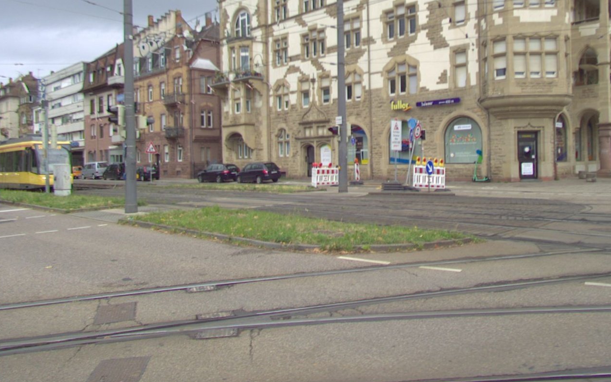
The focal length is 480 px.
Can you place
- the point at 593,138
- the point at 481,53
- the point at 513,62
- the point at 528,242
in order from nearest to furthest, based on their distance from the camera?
the point at 528,242 → the point at 513,62 → the point at 481,53 → the point at 593,138

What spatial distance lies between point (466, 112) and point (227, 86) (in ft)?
73.0

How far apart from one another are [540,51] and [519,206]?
14116mm

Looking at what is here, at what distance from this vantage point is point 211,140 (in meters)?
50.8

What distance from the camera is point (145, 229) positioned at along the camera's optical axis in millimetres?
11561

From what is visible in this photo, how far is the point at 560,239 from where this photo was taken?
8.30 meters

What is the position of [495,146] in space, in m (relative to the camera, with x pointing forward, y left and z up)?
(26.08, -10.54, 2.37)

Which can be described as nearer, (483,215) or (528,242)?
(528,242)

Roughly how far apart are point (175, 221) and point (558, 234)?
27.4 feet

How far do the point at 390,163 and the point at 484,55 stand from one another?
917cm

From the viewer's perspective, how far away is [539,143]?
25575mm

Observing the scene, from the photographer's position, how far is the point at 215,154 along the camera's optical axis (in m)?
51.6

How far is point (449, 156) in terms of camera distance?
28.9 metres

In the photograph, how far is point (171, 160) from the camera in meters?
52.2

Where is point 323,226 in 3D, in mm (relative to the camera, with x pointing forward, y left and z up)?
(9888, -386, -707)

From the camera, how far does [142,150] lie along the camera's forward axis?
57330 mm

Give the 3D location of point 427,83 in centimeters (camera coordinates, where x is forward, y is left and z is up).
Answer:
(2895, -754, 646)

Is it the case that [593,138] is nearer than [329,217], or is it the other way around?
[329,217]

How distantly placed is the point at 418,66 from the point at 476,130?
5336 mm

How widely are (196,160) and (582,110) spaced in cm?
3569

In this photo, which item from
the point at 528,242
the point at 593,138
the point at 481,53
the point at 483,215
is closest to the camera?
the point at 528,242

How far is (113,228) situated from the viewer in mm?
12330

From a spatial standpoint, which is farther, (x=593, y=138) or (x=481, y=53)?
(x=593, y=138)
